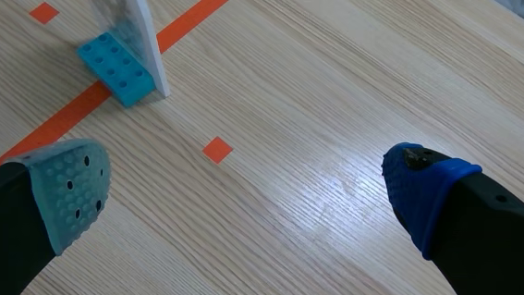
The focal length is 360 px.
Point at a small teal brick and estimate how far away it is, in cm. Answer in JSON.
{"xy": [103, 55], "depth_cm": 31.1}
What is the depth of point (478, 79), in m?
0.409
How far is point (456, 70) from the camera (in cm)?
40.8
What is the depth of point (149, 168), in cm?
30.3
